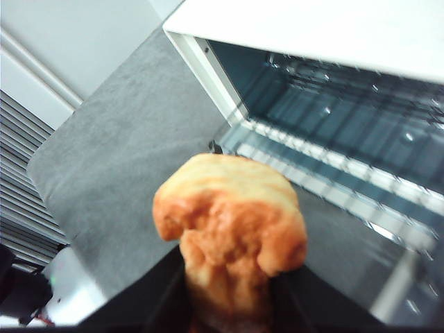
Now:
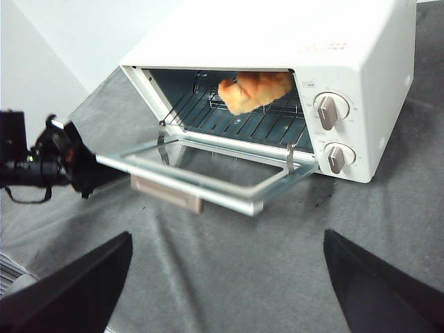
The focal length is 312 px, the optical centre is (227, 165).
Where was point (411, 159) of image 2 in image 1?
out of view
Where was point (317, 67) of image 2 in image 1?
out of view
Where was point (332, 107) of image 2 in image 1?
out of view
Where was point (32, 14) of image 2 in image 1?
out of view
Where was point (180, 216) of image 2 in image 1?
hidden
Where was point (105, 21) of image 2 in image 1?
out of view
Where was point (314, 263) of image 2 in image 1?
out of view
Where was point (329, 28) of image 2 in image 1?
out of view
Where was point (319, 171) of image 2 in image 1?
out of view
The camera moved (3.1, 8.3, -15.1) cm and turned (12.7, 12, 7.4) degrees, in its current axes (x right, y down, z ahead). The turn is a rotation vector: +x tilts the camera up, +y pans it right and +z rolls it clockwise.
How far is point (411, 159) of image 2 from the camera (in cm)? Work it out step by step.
In image 1: out of view, so can't triangulate
Estimated depth ≈ 42.2 cm
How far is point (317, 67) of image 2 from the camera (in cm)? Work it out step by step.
In image 1: out of view, so can't triangulate
Estimated depth ≈ 29.2 cm
